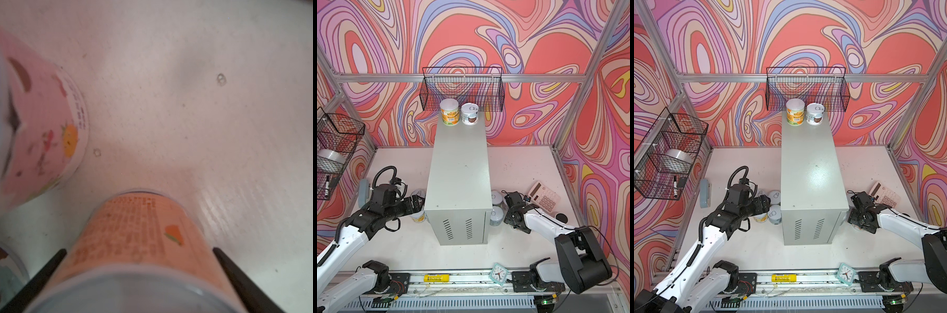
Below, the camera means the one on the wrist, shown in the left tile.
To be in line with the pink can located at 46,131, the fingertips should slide 3 cm to the left.
